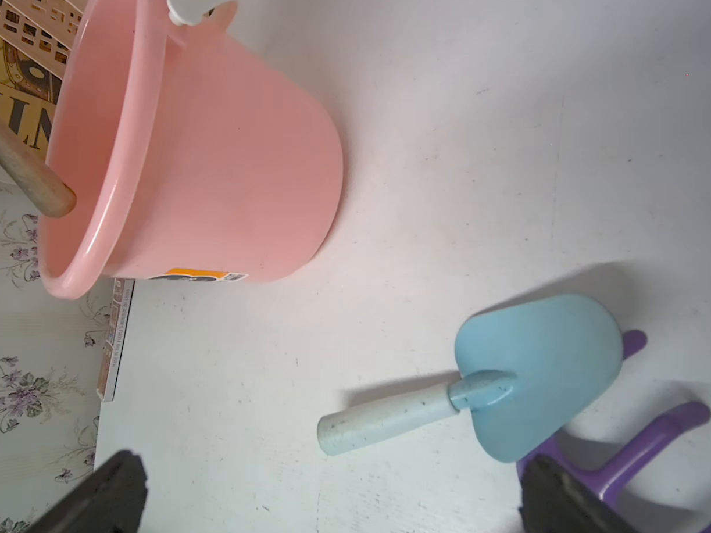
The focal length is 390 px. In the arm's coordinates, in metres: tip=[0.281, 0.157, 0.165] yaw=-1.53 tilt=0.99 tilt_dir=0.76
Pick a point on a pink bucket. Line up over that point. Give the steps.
Pink bucket: pixel (197, 152)
Spot straight below the gripper: (532, 408)
Gap right in the image ≈ -0.126 m
Gap up in the image ≈ 0.128 m
Image right, in the arm's axes = (cos(yaw), sin(yaw)) = (cos(-1.53), sin(-1.53)) = (0.041, -0.999)
Image up, in the arm's axes = (-sin(yaw), cos(yaw)) = (0.999, 0.041)
Move = gap right × image right + gap up × image up = -0.126 × (0.041, -0.999) + 0.128 × (0.999, 0.041) = (0.123, 0.131) m
New position = tip + move = (0.281, 0.157) + (0.123, 0.131) = (0.404, 0.288) m
Length of the move = √(0.123² + 0.131²) = 0.180 m
Lined up before the move (within 0.02 m)? 0.180 ≥ 0.02, so no
